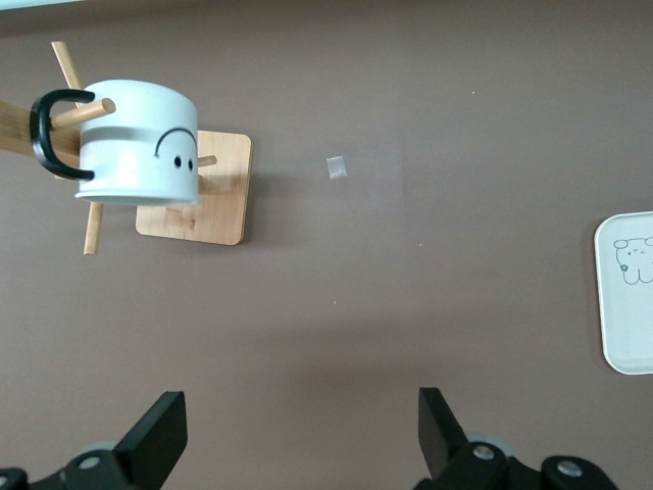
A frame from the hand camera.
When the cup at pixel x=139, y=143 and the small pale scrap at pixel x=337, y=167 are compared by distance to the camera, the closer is the cup.
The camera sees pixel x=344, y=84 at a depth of 56.1 centimetres.
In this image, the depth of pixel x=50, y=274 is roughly 60.2 centimetres.
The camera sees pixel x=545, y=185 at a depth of 54.4 centimetres.
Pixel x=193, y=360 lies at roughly 58.7 centimetres from the camera.
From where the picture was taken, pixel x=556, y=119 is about 54.1 centimetres away.
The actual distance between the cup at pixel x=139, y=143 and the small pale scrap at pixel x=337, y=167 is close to 31.7 centimetres.
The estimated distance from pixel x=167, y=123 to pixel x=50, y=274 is 45.0 centimetres.
